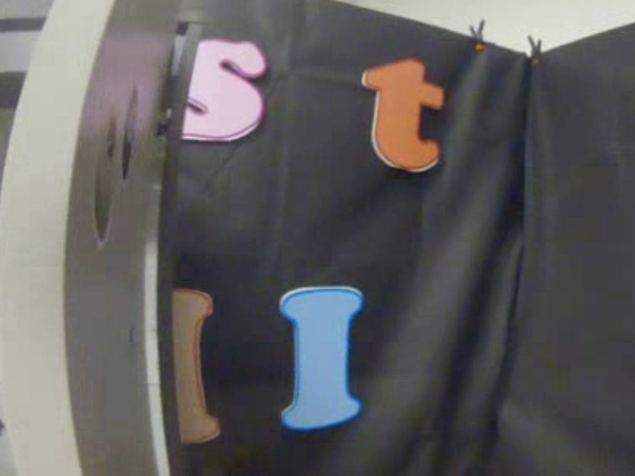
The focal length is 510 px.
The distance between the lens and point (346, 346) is 1.068 metres.
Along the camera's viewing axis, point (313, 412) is 1.049 metres out.
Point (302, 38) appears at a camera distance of 1.071 metres.
